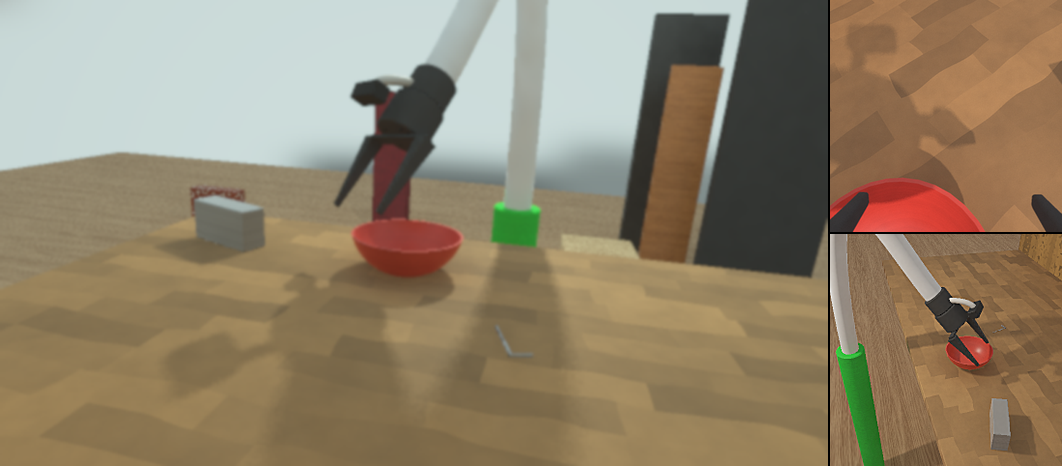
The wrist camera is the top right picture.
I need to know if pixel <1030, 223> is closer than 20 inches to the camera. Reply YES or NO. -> YES.
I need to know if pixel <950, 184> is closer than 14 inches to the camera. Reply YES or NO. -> YES.
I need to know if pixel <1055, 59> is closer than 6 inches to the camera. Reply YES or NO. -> NO.
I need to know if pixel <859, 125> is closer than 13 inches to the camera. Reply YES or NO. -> YES.
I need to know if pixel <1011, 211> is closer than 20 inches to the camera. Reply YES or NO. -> YES.
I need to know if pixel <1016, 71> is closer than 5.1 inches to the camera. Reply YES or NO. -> NO.
